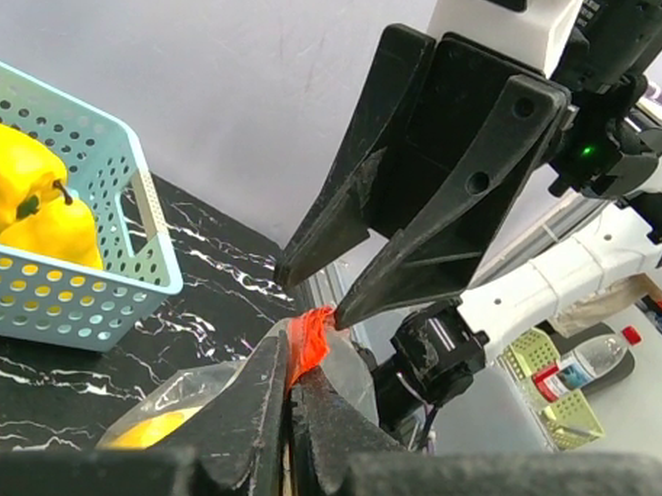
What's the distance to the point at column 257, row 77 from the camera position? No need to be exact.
~67 cm
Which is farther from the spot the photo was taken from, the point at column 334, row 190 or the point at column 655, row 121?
the point at column 655, row 121
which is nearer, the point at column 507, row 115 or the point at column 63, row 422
the point at column 507, row 115
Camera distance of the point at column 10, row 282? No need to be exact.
~31 cm
